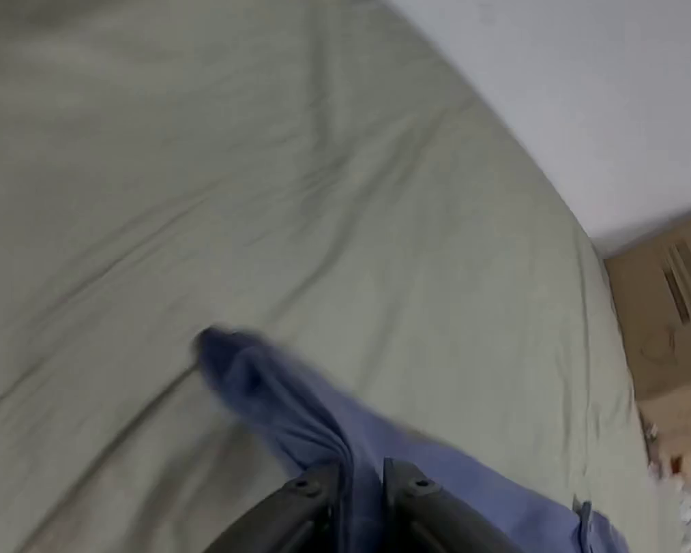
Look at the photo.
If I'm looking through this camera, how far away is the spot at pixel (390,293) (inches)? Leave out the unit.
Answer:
13.4
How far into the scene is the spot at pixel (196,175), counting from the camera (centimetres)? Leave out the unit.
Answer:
26.3
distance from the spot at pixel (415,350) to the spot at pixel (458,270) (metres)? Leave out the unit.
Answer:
0.149
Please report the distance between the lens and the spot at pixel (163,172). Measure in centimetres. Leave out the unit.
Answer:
24.7
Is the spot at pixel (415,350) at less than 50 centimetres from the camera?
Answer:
Yes
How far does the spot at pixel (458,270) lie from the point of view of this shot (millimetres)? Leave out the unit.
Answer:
438
